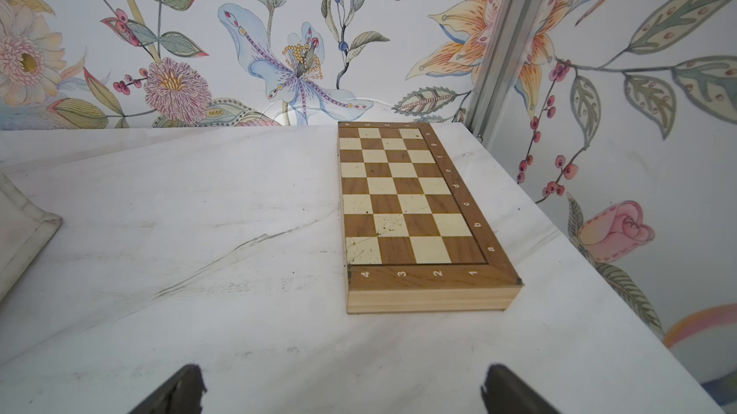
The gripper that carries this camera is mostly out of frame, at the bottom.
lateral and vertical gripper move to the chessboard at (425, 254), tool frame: right by 6.1 cm, down by 3.2 cm
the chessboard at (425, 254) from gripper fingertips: 14.0 cm
